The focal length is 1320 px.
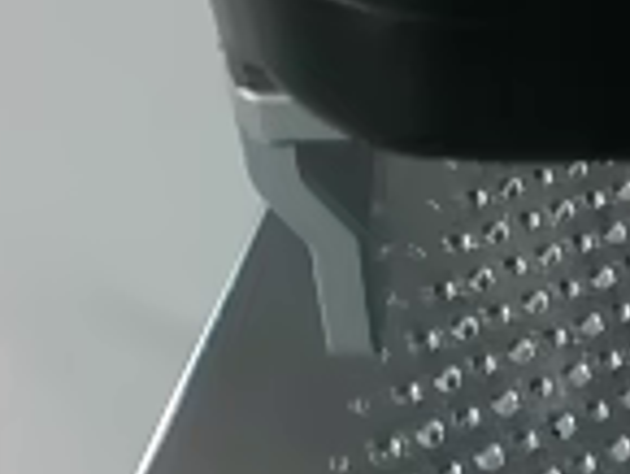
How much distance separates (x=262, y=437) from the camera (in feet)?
1.28

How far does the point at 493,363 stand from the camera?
0.42 metres

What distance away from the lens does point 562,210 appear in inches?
17.92

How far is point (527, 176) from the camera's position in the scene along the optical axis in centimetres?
45.8

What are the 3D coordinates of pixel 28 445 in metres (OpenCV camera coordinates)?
(-0.081, 0.060, 0.392)

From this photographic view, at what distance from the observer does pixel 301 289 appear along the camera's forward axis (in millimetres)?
417

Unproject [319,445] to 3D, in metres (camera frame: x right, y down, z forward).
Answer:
(0.001, 0.062, 0.392)

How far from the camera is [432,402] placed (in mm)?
406

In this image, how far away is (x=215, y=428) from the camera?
38.9cm

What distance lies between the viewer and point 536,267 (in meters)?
0.44

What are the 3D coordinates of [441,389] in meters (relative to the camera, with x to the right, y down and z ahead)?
(0.039, 0.047, 0.410)

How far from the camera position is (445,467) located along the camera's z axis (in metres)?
0.40
